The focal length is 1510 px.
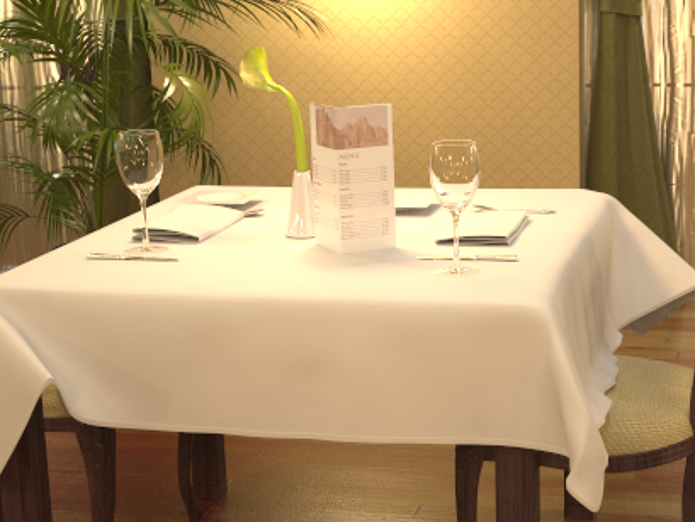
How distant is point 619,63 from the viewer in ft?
17.8

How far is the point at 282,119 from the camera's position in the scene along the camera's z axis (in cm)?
576

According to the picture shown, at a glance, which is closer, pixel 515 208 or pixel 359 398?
pixel 359 398

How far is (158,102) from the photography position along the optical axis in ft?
17.7

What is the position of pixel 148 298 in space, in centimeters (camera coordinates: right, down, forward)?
(-34, 6, 258)

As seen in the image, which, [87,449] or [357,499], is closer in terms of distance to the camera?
[87,449]

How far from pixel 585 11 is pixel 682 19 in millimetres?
356

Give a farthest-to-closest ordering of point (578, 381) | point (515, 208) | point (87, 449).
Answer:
point (515, 208), point (87, 449), point (578, 381)

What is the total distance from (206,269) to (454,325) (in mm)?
530

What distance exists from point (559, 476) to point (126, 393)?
1489 millimetres

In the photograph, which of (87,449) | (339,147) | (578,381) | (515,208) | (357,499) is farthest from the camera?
(357,499)

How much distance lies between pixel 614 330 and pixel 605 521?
557mm

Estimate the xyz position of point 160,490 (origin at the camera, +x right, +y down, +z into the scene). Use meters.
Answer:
(-0.46, 0.57, 3.79)

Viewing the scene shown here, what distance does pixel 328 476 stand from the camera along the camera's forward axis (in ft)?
12.6

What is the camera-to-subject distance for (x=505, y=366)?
8.02ft

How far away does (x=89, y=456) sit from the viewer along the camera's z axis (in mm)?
3017

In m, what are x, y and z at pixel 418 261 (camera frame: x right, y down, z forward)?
(0.13, 0.00, 2.74)

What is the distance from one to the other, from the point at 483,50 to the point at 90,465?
9.59ft

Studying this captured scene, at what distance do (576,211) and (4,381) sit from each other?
126cm

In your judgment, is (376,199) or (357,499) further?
(357,499)

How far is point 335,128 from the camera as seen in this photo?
2.78 meters

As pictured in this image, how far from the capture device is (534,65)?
17.9ft

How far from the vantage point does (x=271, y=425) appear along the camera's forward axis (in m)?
2.55
